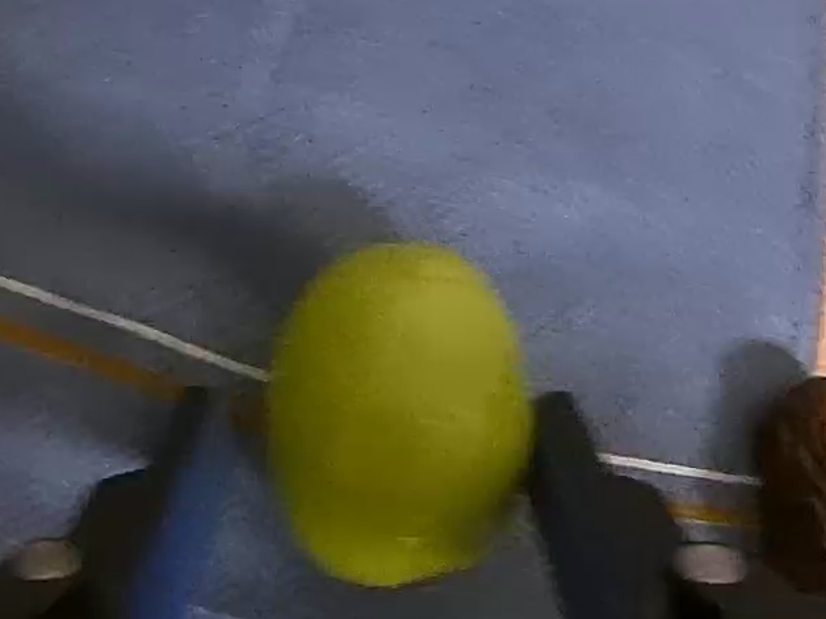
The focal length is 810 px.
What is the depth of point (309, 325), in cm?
11.2
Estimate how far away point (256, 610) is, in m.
0.118
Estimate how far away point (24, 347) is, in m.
0.122
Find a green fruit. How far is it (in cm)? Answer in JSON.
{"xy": [394, 393], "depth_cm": 10.1}
